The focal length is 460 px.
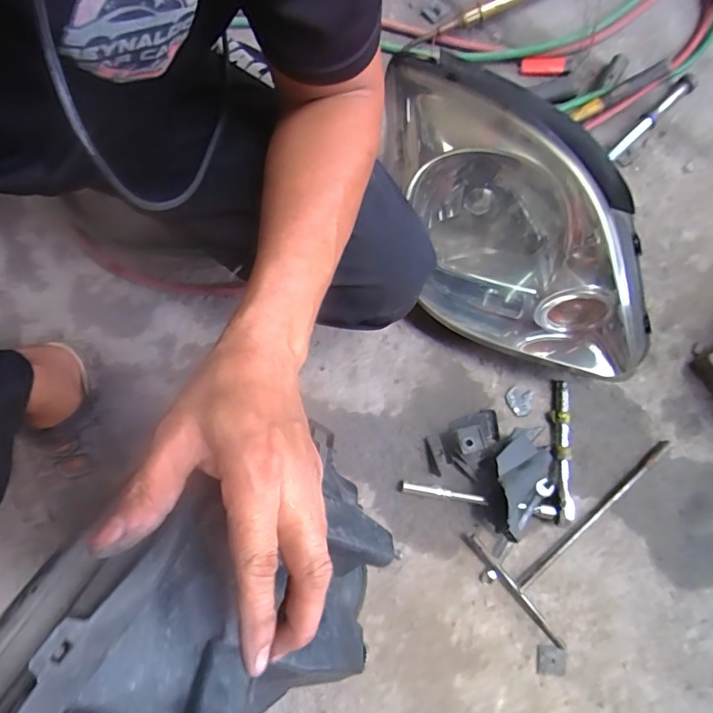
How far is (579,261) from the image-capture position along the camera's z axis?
55.5cm

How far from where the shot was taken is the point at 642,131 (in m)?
0.686

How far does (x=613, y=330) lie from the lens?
54.7 centimetres

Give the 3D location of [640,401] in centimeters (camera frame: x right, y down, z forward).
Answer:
(40.0, 6.4, 65.4)

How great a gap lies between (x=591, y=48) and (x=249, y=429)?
0.834 meters

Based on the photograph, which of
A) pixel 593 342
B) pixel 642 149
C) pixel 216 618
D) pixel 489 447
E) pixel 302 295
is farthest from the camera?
pixel 642 149

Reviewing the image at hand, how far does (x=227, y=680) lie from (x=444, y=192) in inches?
22.05

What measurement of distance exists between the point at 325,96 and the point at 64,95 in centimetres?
18.2

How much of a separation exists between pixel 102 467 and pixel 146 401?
0.099 metres

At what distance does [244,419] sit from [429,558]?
477 millimetres

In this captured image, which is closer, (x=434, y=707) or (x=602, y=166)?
(x=602, y=166)

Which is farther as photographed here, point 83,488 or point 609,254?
point 83,488

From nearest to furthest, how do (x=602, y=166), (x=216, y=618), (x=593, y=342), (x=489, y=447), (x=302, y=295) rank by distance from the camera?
(x=216, y=618) → (x=302, y=295) → (x=602, y=166) → (x=593, y=342) → (x=489, y=447)

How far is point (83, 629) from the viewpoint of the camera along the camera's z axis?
0.189m

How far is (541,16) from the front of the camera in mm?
734

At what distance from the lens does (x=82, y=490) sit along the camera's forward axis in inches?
22.50

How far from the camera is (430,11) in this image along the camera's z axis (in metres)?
0.756

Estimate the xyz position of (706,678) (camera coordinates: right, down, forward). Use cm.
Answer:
(45.0, 41.5, 59.6)

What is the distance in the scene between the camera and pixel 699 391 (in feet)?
2.139

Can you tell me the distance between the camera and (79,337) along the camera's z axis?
650mm

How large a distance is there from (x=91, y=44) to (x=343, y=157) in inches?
6.29

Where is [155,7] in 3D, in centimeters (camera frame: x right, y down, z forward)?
(-10.4, -18.0, 23.9)
